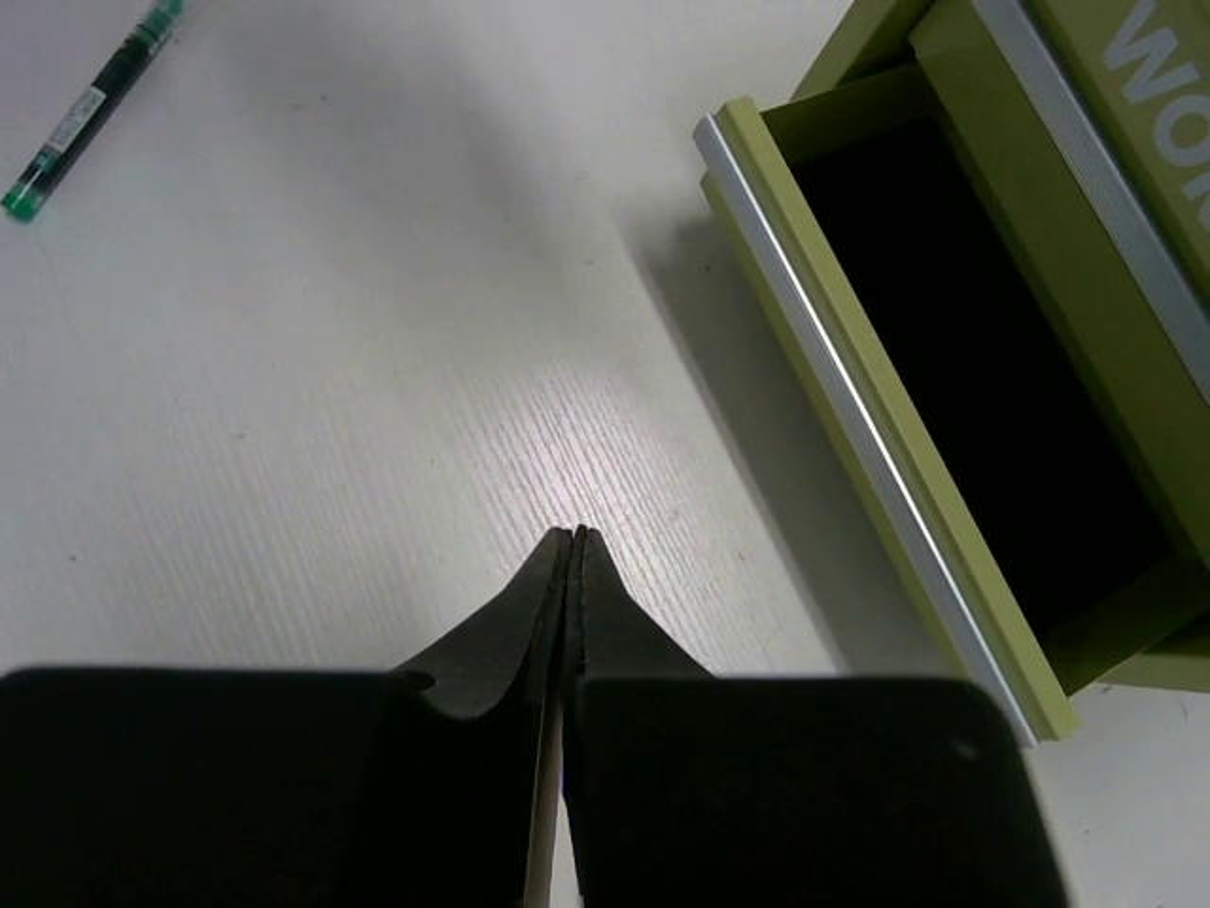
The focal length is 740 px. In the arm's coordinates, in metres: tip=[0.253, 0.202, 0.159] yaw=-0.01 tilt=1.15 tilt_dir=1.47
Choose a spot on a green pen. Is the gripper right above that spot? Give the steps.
Green pen: at (127, 65)
Going straight down, the gripper lands at: (511, 597)
Error right in the image ≈ -0.164 m
Error up in the image ≈ 0.205 m
Image right, in the arm's axes = (cos(yaw), sin(yaw)) = (cos(-0.01), sin(-0.01)) = (1.000, -0.010)
Image up, in the arm's axes = (-sin(yaw), cos(yaw)) = (0.010, 1.000)
Move = error right · image right + error up · image up = -0.164 · (1.000, -0.010) + 0.205 · (0.010, 1.000) = (-0.162, 0.207) m
Goal = tip + move = (0.253, 0.202) + (-0.162, 0.207) = (0.091, 0.409) m
Length of the move = √((-0.162)² + 0.207²) = 0.263 m
Lined up (within 0.02 m)? 0.263 ≥ 0.02, so no
